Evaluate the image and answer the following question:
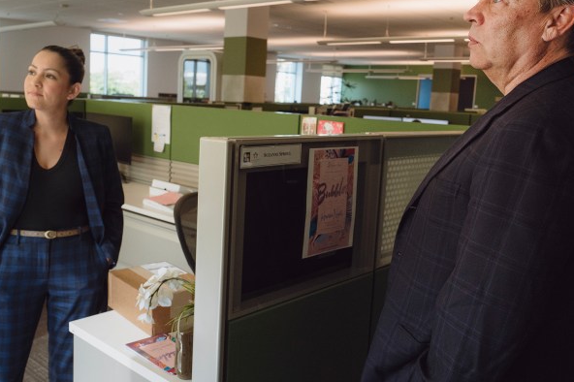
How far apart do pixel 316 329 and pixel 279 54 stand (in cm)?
1993

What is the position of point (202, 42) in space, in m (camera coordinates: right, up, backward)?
(-2.64, 4.63, -17.03)

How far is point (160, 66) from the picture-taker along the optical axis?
1681 cm

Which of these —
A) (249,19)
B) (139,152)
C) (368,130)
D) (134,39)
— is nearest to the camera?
(368,130)

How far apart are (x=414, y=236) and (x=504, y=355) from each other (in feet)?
0.82

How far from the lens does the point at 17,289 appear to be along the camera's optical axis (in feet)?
5.85

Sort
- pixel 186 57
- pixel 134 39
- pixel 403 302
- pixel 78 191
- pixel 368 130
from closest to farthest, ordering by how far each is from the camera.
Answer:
1. pixel 403 302
2. pixel 78 191
3. pixel 368 130
4. pixel 186 57
5. pixel 134 39

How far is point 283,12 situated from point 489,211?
389 inches

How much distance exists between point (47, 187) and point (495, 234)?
1.47m

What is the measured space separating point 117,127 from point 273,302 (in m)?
3.04

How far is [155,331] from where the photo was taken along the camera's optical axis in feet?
4.96

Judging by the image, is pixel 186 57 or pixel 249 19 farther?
pixel 186 57

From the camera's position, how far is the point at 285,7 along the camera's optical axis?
9.56 meters

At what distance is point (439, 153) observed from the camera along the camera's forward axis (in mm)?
1778

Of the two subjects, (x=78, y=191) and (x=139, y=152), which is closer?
(x=78, y=191)

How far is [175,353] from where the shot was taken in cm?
129

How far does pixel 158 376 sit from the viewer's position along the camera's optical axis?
130 centimetres

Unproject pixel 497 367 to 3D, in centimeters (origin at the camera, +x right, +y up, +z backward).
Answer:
(31, -26, -84)

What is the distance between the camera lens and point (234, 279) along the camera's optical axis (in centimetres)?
113

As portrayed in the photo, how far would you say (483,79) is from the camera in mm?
17194

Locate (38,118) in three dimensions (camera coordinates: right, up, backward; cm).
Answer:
(-85, 25, -186)

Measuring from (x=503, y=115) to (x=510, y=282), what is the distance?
0.85 ft

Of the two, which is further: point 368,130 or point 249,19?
point 249,19
